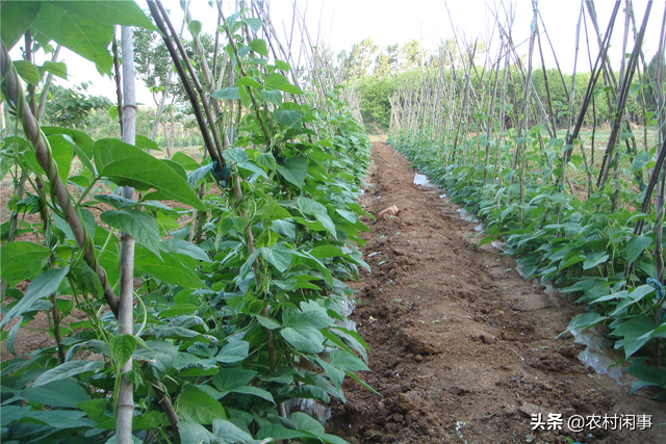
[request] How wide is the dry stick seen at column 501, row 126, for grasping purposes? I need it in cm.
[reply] 2.1 centimeters.
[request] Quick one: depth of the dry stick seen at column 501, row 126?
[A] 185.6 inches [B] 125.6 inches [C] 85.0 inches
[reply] A
